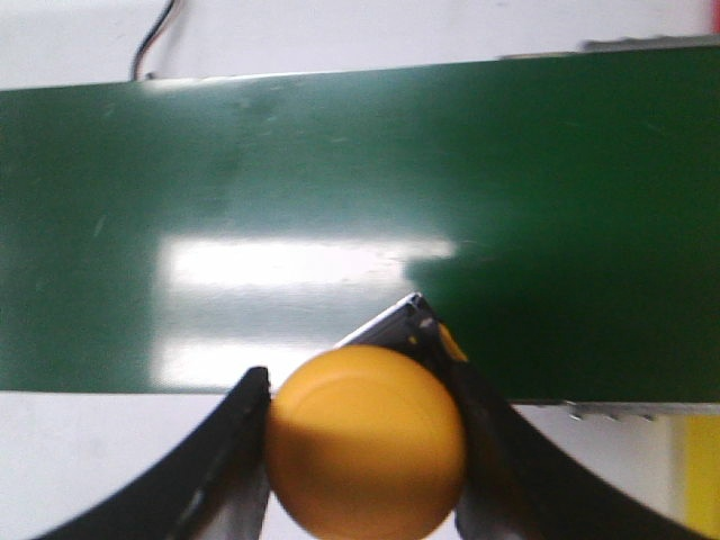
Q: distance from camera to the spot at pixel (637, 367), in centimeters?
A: 23.1 centimeters
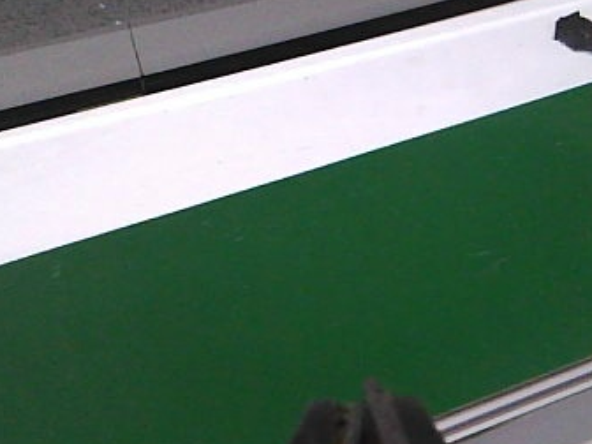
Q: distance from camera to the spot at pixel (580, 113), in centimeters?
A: 43.0 centimeters
